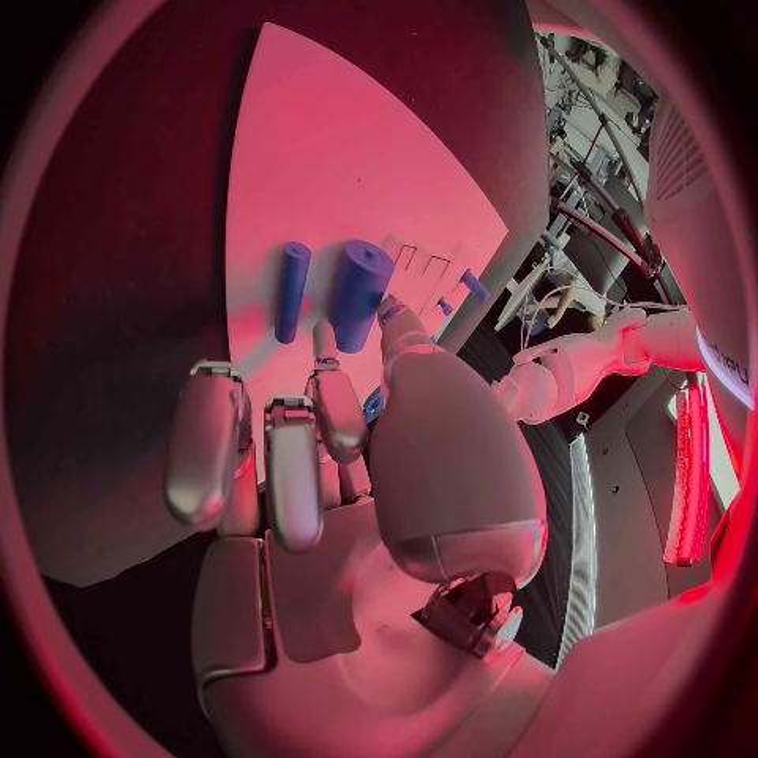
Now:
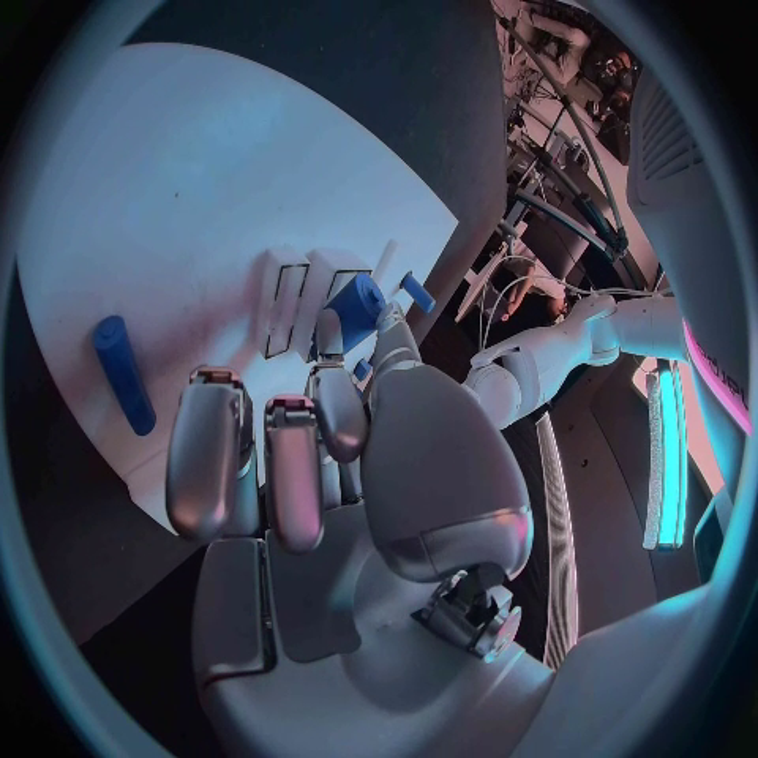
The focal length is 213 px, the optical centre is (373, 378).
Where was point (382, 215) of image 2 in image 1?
[457, 221]
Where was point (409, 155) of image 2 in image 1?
[478, 178]
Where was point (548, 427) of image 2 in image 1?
[582, 449]
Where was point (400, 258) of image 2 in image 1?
[464, 255]
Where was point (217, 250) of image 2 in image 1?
[365, 223]
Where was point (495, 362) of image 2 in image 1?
[534, 361]
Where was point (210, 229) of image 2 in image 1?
[366, 208]
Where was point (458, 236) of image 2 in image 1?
[506, 243]
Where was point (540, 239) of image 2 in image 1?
[582, 253]
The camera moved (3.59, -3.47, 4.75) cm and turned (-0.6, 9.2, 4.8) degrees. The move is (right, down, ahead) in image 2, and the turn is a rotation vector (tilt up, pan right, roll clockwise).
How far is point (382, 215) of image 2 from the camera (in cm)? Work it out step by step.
Same point in image 1: (457, 221)
Lens distortion: too large to triangulate
Estimated depth ~ 14.3 cm
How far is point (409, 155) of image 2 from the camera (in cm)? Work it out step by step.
Same point in image 1: (478, 178)
Lens distortion: too large to triangulate
Estimated depth ~ 12.0 cm
